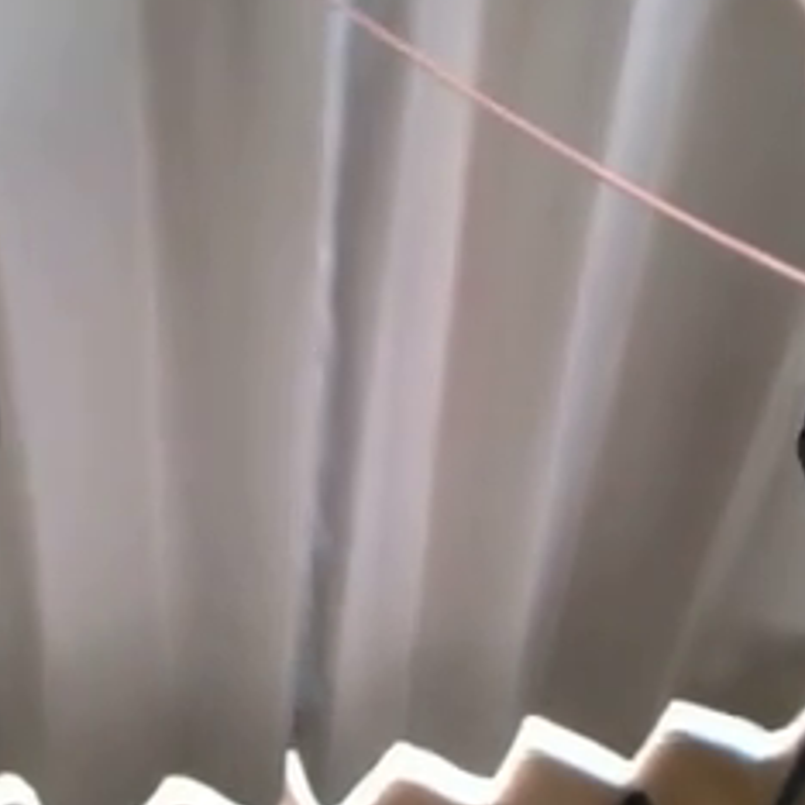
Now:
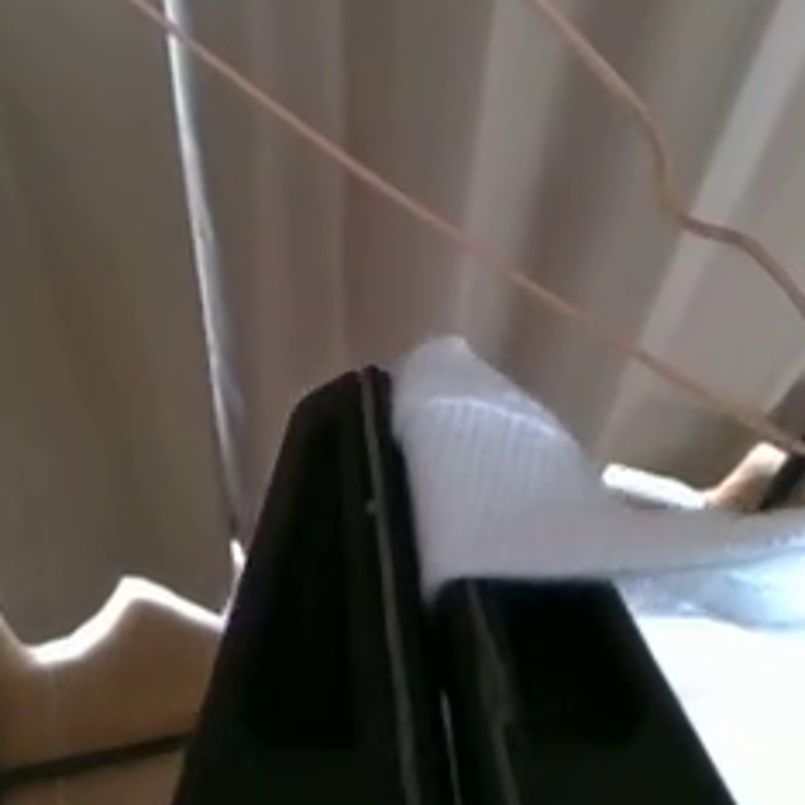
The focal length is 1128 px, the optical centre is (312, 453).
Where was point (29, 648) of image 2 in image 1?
out of view
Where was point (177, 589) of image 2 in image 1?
[226, 797]
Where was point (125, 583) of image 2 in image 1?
[171, 782]
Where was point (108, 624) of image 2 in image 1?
out of view
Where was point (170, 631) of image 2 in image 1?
out of view
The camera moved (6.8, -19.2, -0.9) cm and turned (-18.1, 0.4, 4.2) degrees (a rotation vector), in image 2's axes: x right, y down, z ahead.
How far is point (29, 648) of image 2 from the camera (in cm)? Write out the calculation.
In image 1: out of view, so can't triangulate
Estimated depth ≈ 141.5 cm
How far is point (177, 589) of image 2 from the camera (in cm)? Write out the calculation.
In image 1: (226, 797)
Lens distortion: small
Without the rotation = (226, 797) rotated by (18.1, -0.4, -4.2) degrees = (234, 436)
Parallax in y = 436 - 589 = -153 px
Pixels from centre = 436 - 453 = -17 px
Depth = (focal length × move down - pixels from centre × move ahead) / parallax = (1128 × (-19.2) - (-17) × (-0.9)) / (-153) = (-21657.6 - 15.3) / (-153) = -21672.9 / (-153) = 141.7 cm
